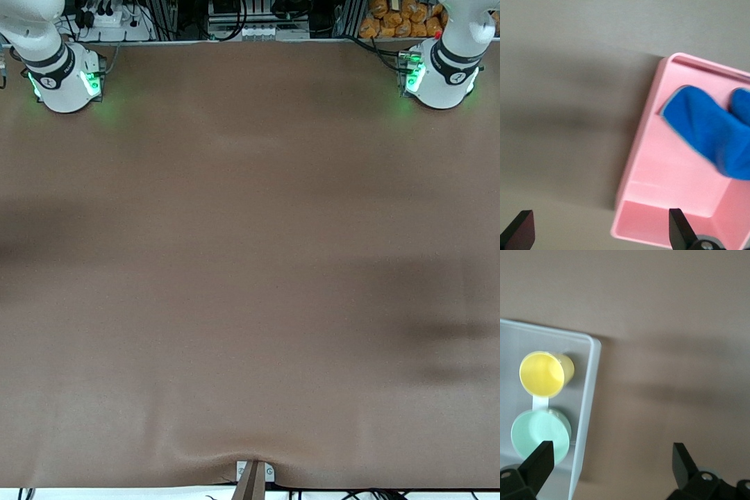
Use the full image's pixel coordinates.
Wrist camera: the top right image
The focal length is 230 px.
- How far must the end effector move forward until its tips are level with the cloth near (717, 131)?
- The cloth near (717, 131): 25.4 cm.
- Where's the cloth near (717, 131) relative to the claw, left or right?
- Going by the photo, right.
